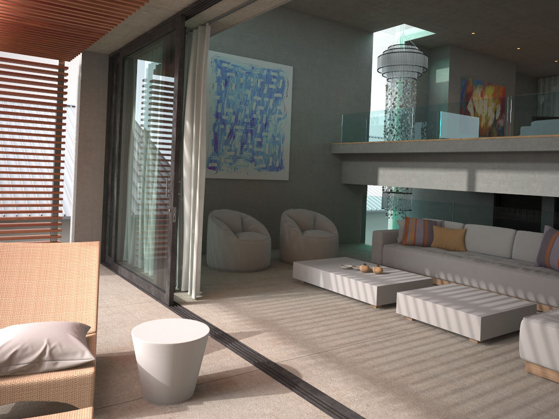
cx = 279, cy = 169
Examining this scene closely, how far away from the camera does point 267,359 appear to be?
355 centimetres

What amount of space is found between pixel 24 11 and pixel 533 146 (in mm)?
5917

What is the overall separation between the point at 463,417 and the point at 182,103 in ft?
13.0

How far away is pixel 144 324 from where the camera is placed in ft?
10.1

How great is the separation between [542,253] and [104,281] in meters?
5.13

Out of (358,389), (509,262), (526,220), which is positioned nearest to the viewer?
(358,389)

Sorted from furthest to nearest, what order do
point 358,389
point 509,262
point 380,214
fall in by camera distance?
point 380,214, point 509,262, point 358,389

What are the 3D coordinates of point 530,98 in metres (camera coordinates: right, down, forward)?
(3.31, -0.93, 6.38)

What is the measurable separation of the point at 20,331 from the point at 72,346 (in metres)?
0.33

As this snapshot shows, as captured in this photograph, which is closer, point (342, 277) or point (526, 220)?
point (342, 277)

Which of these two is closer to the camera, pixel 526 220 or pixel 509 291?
pixel 509 291

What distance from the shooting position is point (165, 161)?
16.6ft

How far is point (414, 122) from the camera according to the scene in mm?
7935

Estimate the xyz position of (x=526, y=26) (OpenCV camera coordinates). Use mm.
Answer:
(4652, -2687, 9085)

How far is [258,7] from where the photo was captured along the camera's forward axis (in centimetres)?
464

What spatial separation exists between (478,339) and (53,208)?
545cm

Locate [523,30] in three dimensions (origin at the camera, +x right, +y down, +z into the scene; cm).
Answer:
(472, -268, 932)

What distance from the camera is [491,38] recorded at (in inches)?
392

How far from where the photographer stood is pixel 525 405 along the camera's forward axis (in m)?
2.98

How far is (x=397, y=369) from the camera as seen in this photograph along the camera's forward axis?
345 centimetres

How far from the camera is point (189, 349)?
9.27 ft

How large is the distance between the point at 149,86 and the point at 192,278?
87.3 inches

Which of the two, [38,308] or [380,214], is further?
[380,214]
